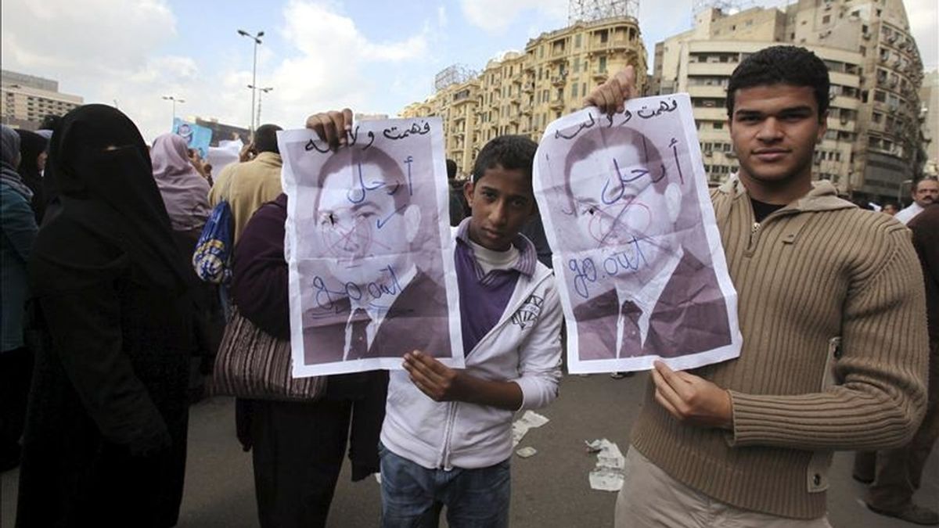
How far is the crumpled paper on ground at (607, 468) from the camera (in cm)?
339.6
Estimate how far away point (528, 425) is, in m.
3.98
